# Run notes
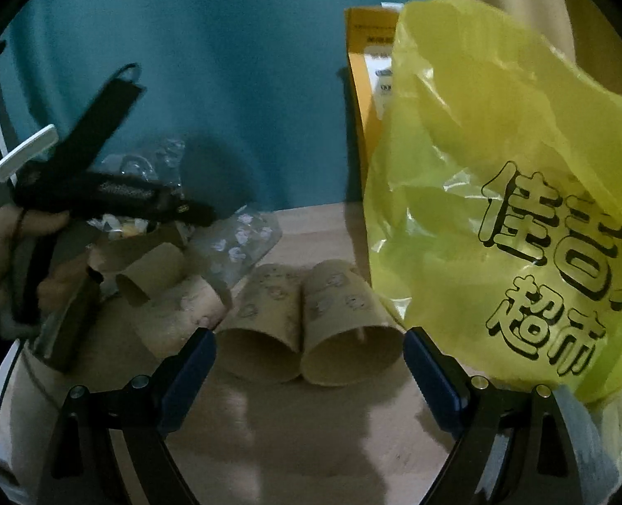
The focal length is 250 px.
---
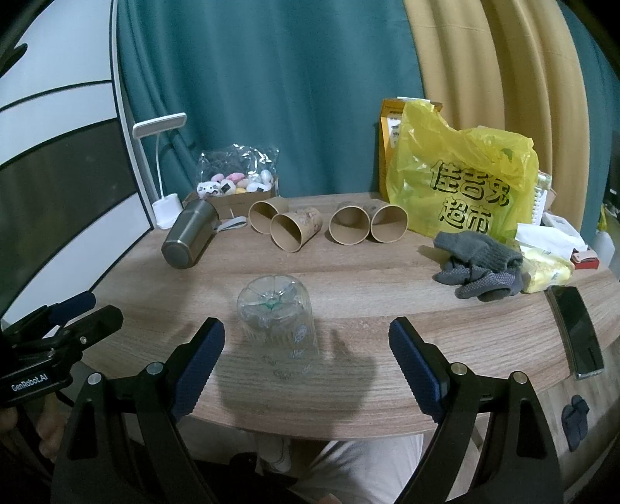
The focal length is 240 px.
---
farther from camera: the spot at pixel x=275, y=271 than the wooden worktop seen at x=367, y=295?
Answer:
Yes
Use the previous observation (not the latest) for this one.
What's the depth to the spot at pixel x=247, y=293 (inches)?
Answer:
7.4
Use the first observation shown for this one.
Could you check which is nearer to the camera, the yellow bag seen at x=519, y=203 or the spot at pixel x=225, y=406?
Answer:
yellow bag seen at x=519, y=203
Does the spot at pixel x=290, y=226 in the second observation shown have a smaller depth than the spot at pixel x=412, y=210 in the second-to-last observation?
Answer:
No
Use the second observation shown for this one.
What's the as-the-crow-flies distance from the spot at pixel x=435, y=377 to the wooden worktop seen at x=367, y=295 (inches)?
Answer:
9.9
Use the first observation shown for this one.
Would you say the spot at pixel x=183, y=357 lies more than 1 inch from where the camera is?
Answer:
Yes
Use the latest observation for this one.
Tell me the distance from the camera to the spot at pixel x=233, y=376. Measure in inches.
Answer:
9.1
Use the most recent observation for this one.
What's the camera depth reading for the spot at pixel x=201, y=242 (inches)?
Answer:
17.5
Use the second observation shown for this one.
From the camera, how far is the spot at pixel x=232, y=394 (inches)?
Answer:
8.3
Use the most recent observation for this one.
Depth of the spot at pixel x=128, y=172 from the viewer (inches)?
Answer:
19.9
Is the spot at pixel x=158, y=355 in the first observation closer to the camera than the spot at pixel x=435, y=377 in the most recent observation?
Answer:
No
